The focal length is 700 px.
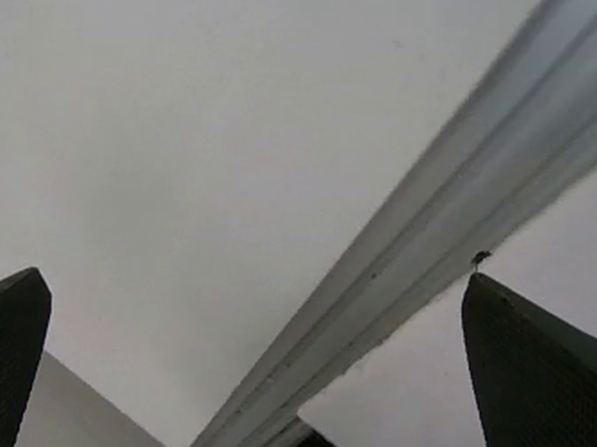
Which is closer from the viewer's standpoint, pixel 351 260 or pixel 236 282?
pixel 351 260

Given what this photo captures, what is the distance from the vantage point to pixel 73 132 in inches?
21.41

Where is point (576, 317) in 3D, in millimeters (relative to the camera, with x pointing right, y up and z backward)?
(148, -50, -375)

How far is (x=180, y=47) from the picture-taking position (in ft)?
1.374

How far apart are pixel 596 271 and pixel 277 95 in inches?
7.68

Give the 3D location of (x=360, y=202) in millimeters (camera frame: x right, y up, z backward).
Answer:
(37, 13, -419)

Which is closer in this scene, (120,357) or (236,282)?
(236,282)

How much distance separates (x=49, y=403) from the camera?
0.954 meters

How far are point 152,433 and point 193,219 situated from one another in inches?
17.75

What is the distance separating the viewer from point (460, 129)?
0.348 meters

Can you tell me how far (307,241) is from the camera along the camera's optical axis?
47.0cm

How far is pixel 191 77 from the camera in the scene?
0.431 metres

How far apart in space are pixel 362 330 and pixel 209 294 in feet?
0.486

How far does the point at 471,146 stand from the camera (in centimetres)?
35.2

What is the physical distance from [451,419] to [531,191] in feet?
0.701

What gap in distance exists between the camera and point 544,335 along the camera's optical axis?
0.358ft

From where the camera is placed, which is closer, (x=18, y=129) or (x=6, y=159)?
(x=18, y=129)

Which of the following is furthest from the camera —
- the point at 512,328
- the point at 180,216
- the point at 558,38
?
the point at 180,216

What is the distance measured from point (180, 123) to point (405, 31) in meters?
0.188

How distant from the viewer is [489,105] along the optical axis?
332mm

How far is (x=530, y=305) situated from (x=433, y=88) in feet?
0.761

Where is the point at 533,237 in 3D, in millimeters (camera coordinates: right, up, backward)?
(120, -7, -359)

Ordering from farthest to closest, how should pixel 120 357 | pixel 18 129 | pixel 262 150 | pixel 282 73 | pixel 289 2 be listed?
1. pixel 120 357
2. pixel 18 129
3. pixel 262 150
4. pixel 282 73
5. pixel 289 2
